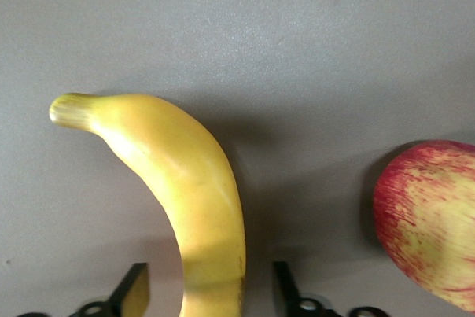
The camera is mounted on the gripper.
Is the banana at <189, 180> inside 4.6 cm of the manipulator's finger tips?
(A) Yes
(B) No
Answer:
B
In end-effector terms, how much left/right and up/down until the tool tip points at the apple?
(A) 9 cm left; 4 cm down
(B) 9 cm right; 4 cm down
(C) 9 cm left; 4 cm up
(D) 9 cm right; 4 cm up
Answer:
D
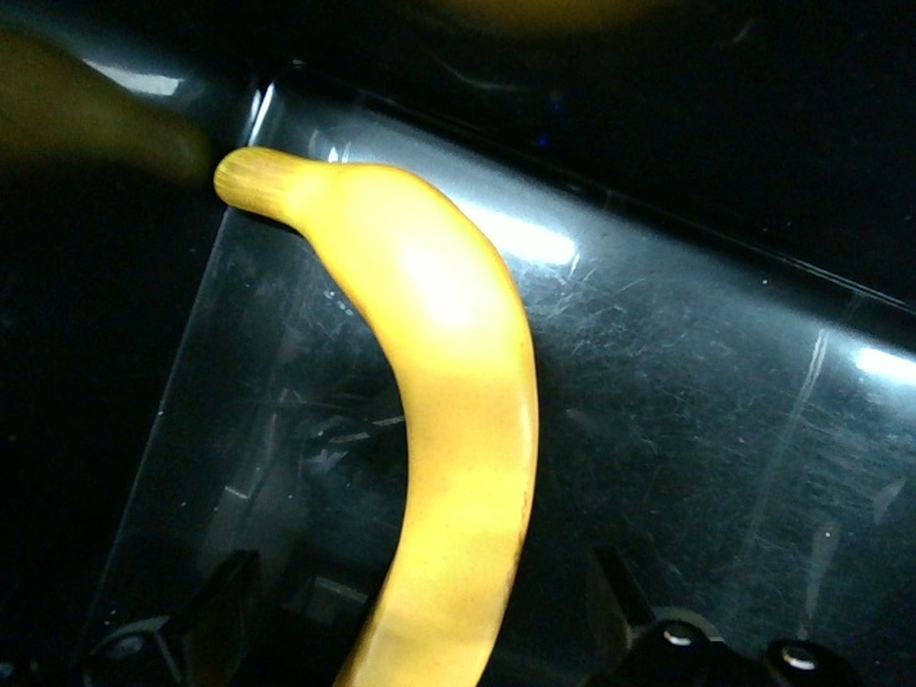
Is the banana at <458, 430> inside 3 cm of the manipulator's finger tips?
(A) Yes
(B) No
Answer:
B
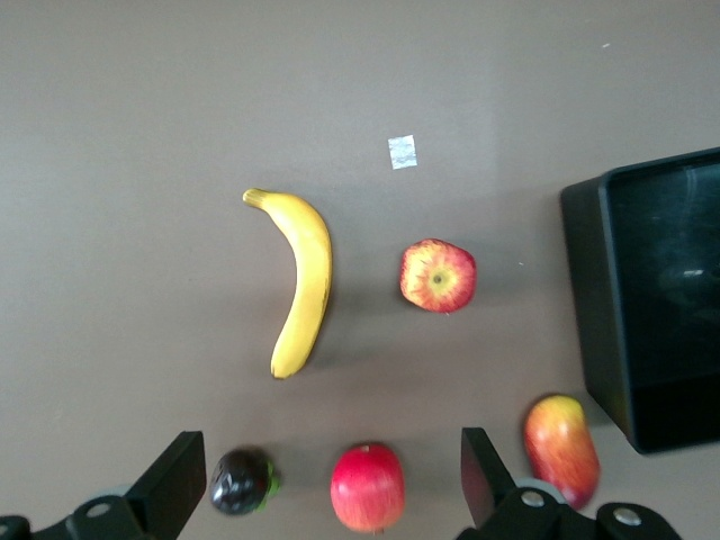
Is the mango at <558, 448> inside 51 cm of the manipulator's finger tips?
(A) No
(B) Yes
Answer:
B
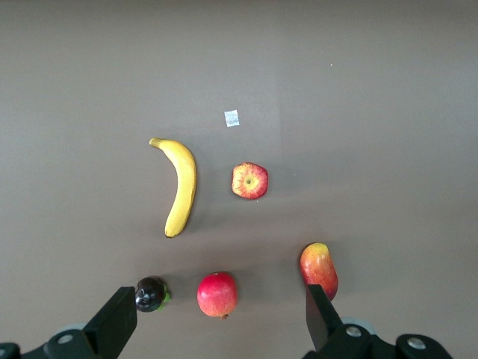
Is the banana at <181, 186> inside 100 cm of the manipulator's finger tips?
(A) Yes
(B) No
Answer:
A
